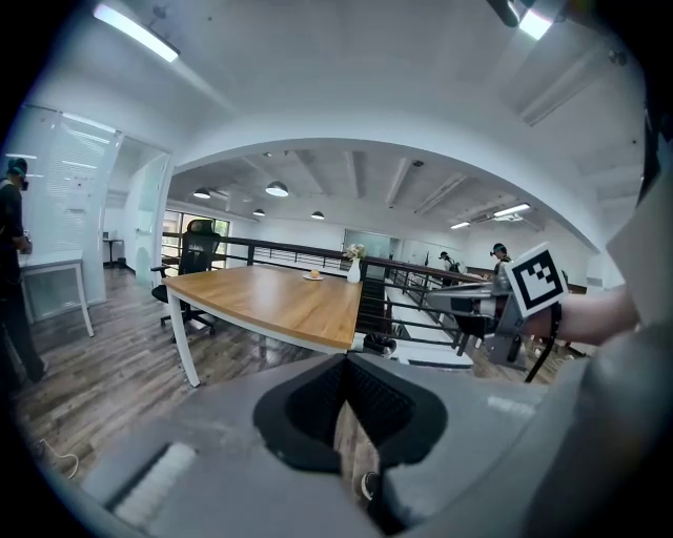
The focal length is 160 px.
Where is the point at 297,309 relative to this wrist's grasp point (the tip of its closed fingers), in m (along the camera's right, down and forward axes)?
(-0.177, 0.100, 0.513)

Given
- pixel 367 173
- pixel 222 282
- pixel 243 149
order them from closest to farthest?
pixel 222 282, pixel 243 149, pixel 367 173

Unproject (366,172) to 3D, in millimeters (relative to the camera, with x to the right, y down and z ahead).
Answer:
(856, -3069, 4408)

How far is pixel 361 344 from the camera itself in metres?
1.407

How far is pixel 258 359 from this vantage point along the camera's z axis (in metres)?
1.261

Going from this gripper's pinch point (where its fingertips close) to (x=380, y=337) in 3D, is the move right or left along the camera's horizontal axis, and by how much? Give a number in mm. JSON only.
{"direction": "right", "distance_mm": 391}

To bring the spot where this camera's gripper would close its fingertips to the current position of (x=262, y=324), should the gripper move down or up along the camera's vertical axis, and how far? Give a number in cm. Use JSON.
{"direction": "down", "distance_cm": 11.7}

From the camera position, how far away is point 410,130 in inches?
48.21

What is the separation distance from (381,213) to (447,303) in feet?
22.043

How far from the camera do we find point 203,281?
2.283 ft

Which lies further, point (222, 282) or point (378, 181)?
point (378, 181)

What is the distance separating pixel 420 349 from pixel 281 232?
6937 millimetres

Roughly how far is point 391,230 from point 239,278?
20.676ft

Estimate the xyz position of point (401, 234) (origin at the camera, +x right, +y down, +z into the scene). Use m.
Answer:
(2.563, -1.521, 6.186)

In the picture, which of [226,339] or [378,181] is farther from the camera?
[378,181]

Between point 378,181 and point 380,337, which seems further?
point 378,181

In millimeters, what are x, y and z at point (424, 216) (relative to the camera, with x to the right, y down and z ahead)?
(3547, -2281, 5935)

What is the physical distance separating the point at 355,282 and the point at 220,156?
2.607 m

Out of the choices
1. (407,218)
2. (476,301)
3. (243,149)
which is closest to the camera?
(476,301)

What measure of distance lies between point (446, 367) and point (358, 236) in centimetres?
609.6

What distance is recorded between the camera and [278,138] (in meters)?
1.443

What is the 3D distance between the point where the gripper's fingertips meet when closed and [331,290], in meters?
0.869

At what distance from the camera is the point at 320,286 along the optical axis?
40.95 inches

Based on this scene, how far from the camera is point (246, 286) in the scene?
77.1cm

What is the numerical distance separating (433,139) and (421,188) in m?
3.906

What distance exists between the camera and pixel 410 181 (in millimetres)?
4225

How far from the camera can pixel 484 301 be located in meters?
0.161
